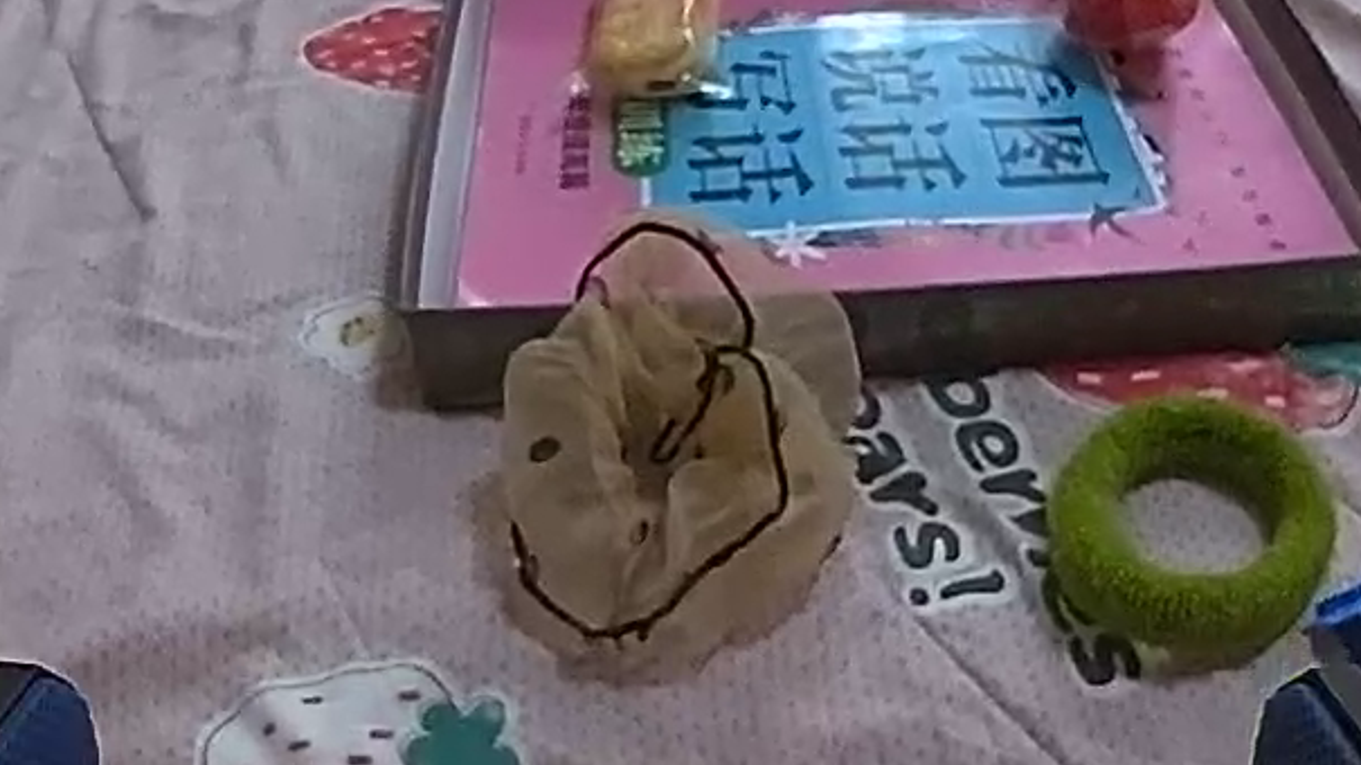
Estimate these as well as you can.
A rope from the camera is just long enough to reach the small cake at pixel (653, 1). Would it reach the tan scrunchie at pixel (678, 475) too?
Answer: yes
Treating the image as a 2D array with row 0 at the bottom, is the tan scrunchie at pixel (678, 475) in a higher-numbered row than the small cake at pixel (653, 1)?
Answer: no
